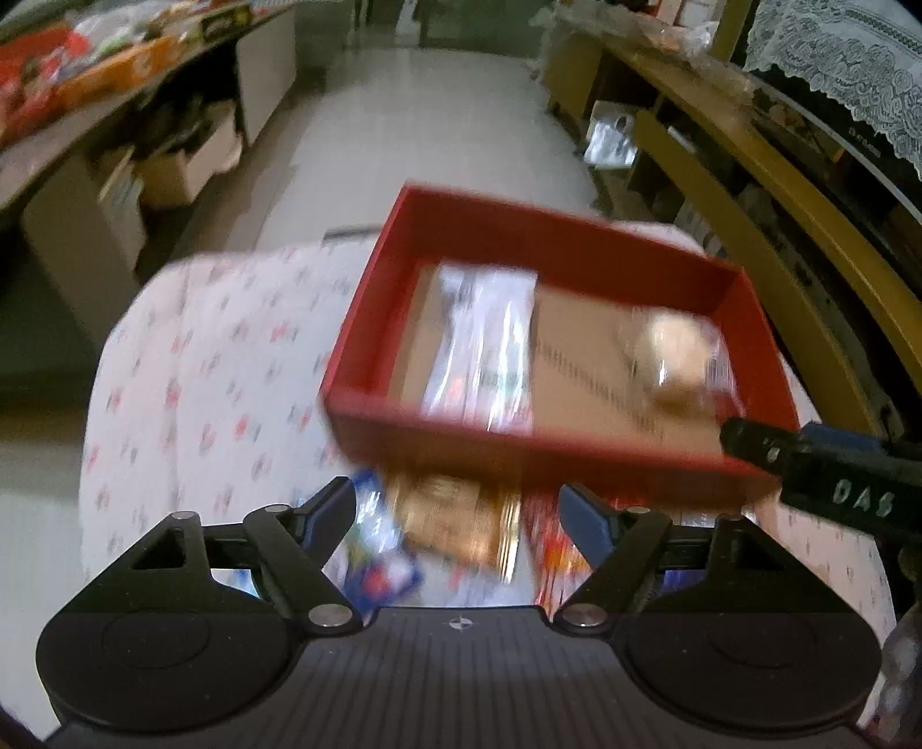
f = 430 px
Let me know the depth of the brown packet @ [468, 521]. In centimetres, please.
The brown packet @ [468, 521] sits about 22.1 centimetres away.
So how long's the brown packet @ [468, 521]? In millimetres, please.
70 millimetres end to end.
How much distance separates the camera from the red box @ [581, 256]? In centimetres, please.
About 31.5 centimetres.
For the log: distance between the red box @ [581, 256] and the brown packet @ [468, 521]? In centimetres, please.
It comes to 21.6 centimetres.
